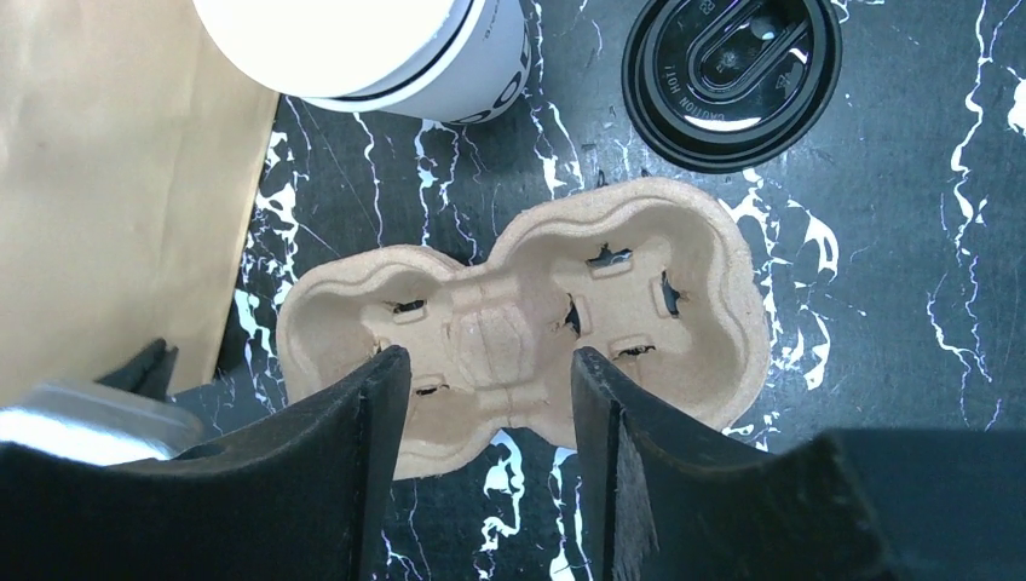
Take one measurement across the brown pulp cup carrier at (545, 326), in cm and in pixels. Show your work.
Real size ≈ 21.3 cm
Edges: (283, 370), (757, 291)
Size in pixels = √((757 - 283)² + (370 - 291)²) = 481 px
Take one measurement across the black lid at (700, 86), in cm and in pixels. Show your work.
Real size ≈ 8.6 cm
Edges: (623, 86), (834, 86)
Size in pixels = 834 - 623 = 211 px
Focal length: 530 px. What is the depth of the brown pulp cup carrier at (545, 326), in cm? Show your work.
Distance = focal length × real size / size in pixels = 530 × 21.3 / 481 = 23.5 cm
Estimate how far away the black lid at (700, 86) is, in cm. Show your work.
Distance = focal length × real size / size in pixels = 530 × 8.6 / 211 = 21.6 cm
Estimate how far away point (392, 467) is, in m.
0.127
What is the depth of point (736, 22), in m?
0.213
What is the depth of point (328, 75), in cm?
14.2
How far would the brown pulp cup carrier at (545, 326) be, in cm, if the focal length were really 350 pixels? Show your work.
Distance = focal length × real size / size in pixels = 350 × 21.3 / 481 = 15.5 cm
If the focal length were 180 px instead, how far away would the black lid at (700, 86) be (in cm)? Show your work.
Distance = focal length × real size / size in pixels = 180 × 8.6 / 211 = 7.3 cm
